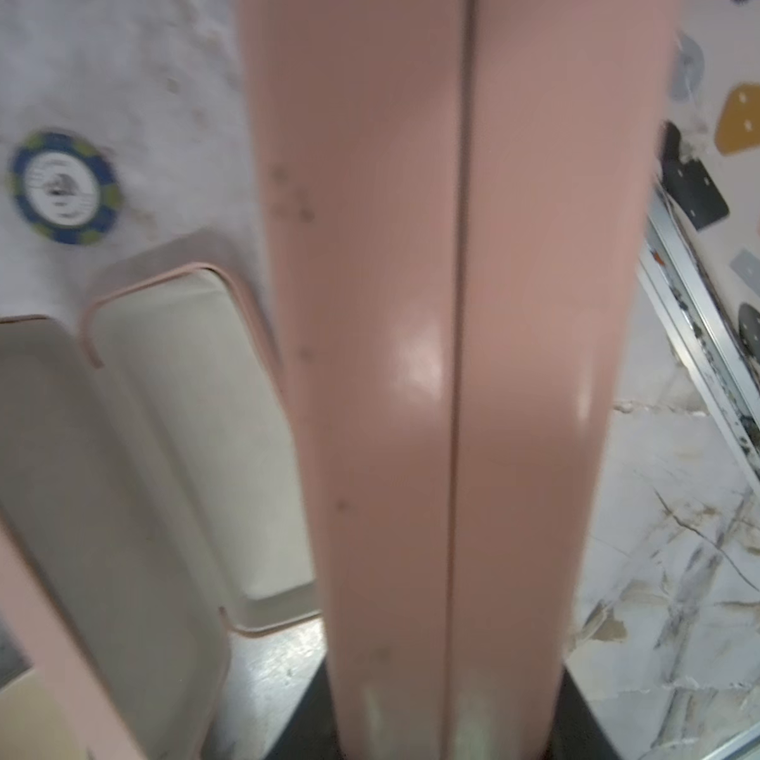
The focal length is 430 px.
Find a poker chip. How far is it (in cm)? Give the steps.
Position in the image: (66, 188)
Edges: (34, 229), (95, 147)
Apparent size = sqrt((95 - 34)^2 + (229 - 147)^2) = 102 px
Actual size: about 4.2 cm
Distance = focal length * actual size / apparent size = 430 * 4.2 / 102 = 17.7 cm
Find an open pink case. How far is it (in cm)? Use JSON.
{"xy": [73, 460], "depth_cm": 15.6}
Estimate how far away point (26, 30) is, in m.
0.165
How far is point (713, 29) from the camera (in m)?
0.162
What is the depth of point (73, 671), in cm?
13.2
